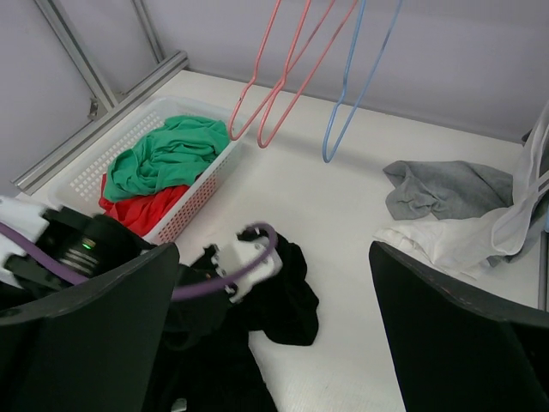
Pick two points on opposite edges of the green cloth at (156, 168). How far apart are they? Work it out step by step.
Physical span ~ 26.8 cm
Edge pixels: (112, 201), (220, 121)
Apparent span = sqrt((220 - 112)**2 + (201 - 121)**2) = 134 px
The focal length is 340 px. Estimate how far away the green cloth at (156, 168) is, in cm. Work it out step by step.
Depth = focal length * physical span / apparent span = 340 * 26.8 / 134 = 68.0 cm
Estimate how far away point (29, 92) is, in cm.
76.0
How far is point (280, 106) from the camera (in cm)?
87.1
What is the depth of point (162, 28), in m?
0.998
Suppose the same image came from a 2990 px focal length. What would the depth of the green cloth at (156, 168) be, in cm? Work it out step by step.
Depth = focal length * physical span / apparent span = 2990 * 26.8 / 134 = 598.0 cm
